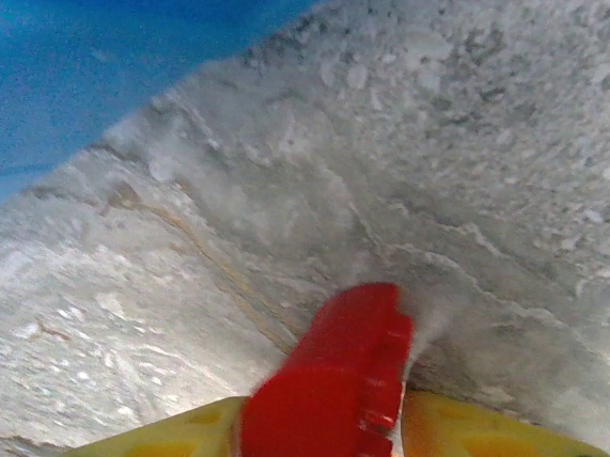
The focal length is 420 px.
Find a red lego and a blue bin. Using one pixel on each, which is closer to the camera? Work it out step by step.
Red lego: at (313, 451), depth ≈ 6.8 cm
Blue bin: at (37, 95), depth ≈ 9.7 cm
Compare the depths: 6.8 < 9.7
Answer: red lego
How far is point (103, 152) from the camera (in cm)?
10.1
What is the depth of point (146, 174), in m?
0.099
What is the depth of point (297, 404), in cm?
6.7
